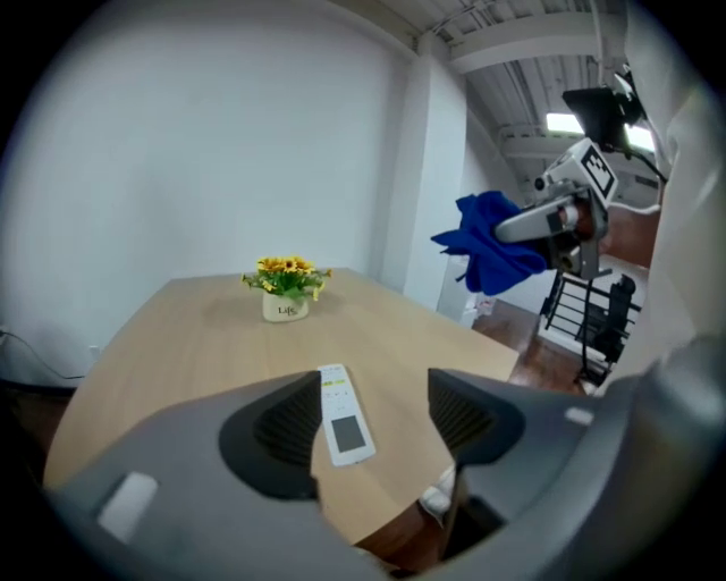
**Question:** the depth at the slim white remote control in m? Answer "NOT_FOUND" if you can't see it.
**Answer:** 0.173 m.

